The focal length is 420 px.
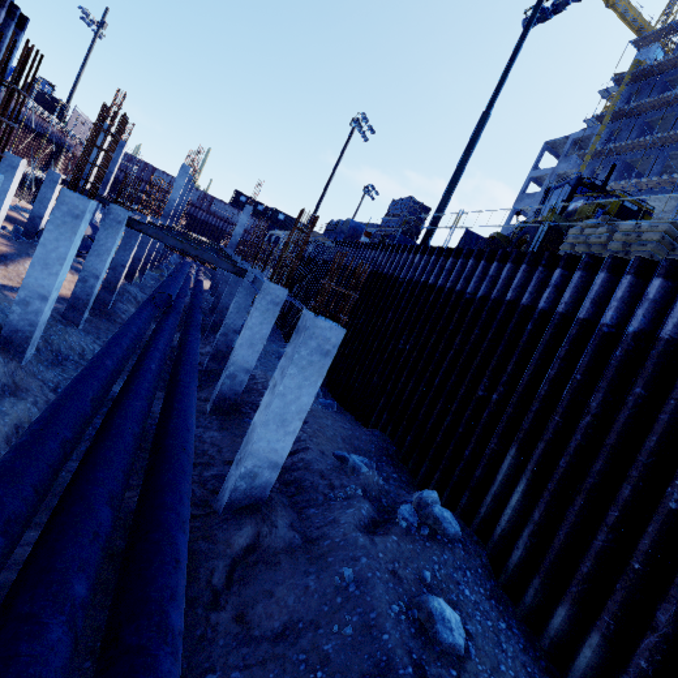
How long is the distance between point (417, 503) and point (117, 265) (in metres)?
17.2

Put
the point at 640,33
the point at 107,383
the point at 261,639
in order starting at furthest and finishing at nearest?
the point at 640,33
the point at 107,383
the point at 261,639

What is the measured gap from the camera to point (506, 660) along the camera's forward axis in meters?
5.58

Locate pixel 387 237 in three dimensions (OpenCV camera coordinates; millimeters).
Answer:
(2373, -4916, 19939)

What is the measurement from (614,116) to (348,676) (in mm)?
50461

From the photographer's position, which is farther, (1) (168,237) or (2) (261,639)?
(1) (168,237)

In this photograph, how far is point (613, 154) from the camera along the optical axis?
38497mm

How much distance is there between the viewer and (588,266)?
777 centimetres

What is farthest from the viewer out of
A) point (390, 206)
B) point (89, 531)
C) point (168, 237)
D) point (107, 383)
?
point (390, 206)

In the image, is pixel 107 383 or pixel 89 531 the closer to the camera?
pixel 89 531

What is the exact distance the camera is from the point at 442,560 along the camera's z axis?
6735 millimetres

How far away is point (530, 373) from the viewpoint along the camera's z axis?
8024 millimetres

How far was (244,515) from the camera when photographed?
6.64 meters

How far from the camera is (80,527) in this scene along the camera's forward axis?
14.4ft

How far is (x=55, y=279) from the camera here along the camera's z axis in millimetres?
9665

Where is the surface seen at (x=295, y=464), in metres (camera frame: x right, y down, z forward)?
(-0.91, 2.61, 8.84)

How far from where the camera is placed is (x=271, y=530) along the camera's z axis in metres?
6.53

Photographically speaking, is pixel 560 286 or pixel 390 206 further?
pixel 390 206

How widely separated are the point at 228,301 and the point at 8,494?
16.8m

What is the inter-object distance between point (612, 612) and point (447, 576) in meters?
2.13

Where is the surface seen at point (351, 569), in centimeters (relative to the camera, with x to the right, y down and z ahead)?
(18, 316, 588)

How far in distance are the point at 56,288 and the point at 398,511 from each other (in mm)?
9142

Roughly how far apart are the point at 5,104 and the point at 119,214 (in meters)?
9.55
